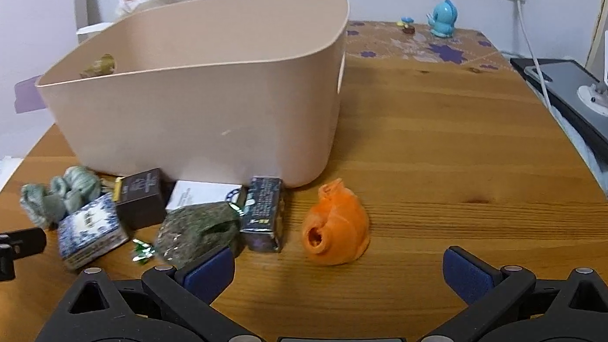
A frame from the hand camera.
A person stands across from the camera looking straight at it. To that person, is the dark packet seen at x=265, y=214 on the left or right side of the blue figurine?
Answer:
right
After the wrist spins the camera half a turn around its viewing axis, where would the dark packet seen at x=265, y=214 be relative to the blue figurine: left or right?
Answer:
right
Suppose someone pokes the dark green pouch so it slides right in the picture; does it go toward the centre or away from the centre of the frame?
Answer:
toward the centre
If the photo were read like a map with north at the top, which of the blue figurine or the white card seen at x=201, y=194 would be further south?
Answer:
the white card
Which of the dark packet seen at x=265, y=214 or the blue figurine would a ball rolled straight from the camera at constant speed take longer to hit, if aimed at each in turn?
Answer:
the blue figurine
